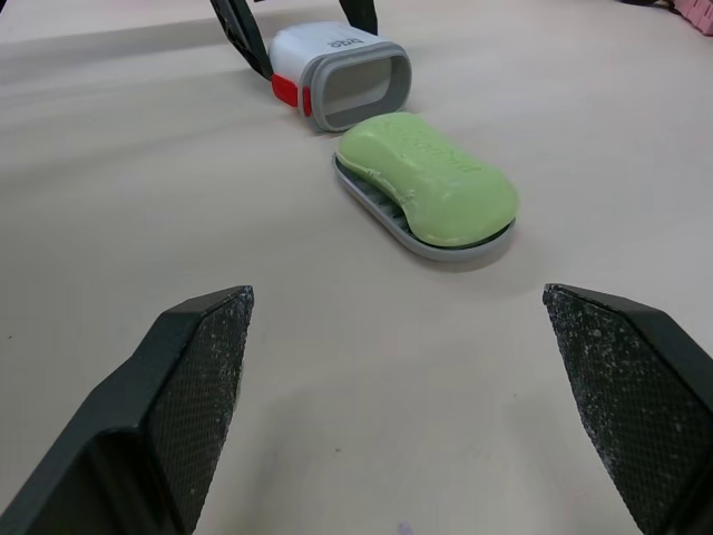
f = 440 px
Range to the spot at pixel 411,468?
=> The image puts the spot at pixel 411,468 at a depth of 12 cm.
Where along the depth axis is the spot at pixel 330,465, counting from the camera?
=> The spot at pixel 330,465 appears at a camera distance of 12 cm.
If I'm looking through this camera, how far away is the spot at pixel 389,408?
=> The spot at pixel 389,408 is at a depth of 13 cm.
